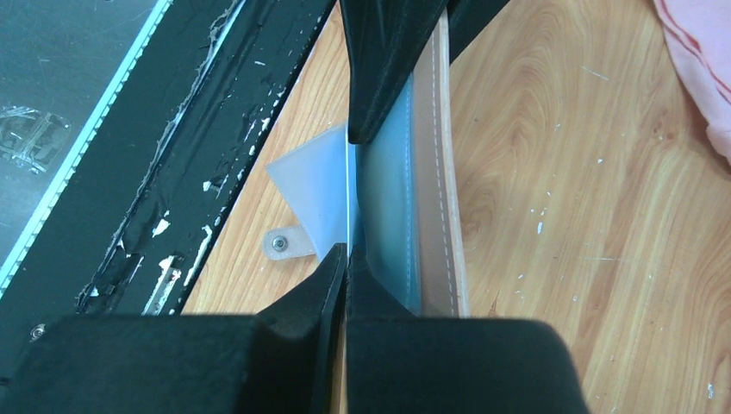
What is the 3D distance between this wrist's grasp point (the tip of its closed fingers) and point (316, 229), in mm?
37

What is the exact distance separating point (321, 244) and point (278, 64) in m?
0.18

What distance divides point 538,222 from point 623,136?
0.10 m

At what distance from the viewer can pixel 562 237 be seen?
0.27 meters

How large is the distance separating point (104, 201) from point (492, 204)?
28.5 centimetres

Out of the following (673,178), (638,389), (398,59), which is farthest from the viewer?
(673,178)

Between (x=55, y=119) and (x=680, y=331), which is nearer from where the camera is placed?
(x=680, y=331)

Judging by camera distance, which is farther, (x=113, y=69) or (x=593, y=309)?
(x=113, y=69)

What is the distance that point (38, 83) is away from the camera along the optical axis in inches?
11.32

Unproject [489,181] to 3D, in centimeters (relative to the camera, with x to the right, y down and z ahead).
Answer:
(9.4, -1.7, 27.4)

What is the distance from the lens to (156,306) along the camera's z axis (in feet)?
0.86

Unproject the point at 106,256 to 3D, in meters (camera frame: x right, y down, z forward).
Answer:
(-0.183, 0.037, 0.264)

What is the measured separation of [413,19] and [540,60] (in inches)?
9.14

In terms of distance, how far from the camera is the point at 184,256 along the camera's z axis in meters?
0.27

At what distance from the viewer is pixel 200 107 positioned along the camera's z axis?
28.5cm

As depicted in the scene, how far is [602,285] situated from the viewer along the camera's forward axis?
26.0 centimetres

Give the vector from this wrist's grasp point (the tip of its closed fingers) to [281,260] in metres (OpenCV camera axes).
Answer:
(-0.052, 0.020, 0.116)

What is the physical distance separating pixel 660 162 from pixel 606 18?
0.12m

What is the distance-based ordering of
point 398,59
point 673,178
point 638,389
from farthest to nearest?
point 673,178 > point 638,389 > point 398,59

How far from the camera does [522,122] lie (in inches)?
11.07

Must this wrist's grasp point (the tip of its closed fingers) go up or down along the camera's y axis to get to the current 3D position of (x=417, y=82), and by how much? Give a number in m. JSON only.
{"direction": "up", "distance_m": 0.057}

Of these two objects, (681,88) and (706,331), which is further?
(681,88)

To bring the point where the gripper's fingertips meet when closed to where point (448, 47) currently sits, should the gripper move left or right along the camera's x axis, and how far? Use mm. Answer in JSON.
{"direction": "right", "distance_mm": 33}

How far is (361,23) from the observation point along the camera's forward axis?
0.443ft

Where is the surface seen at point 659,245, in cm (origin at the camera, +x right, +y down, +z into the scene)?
(21.4, 2.9, 26.4)

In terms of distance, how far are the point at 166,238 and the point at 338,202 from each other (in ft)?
0.54

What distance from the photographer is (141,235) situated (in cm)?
26.9
